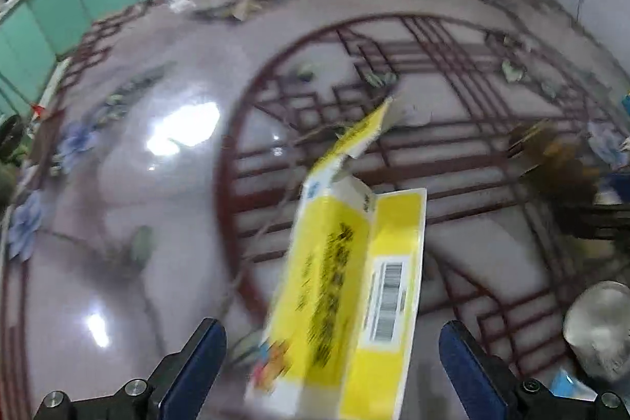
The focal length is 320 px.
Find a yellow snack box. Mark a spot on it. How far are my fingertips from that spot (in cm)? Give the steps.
Where the fingertips would meet: at (329, 316), depth ~ 13.1 cm
Yellow snack box: at (337, 340), depth ~ 12.7 cm
Forward = object depth - fingertip depth = 12.7 - 13.1 = -0.4 cm
Right of the fingertips ~ 0.3 cm
Down from the fingertips ~ 1.0 cm
Straight-line distance = sqrt(forward**2 + right**2 + down**2) = sqrt((-0.4)**2 + 0.3**2 + 1.0**2) = 1.1 cm
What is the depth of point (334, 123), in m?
0.21
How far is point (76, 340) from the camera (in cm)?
14.9
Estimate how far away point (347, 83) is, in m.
0.23
